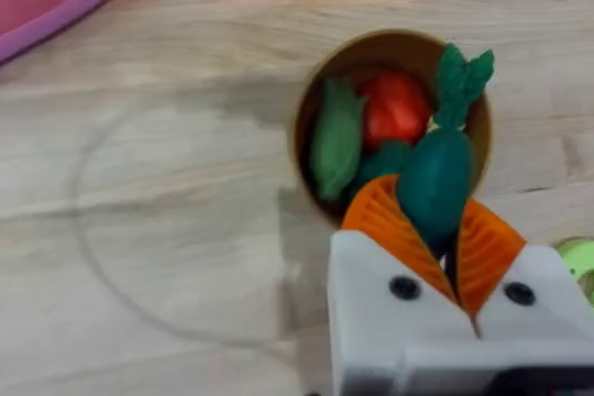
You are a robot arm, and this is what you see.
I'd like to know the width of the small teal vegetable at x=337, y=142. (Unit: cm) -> 4 centimetres or so.
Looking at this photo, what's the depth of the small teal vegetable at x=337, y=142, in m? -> I'd estimate 0.30 metres.
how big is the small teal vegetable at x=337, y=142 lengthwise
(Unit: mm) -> That's around 93 millimetres.
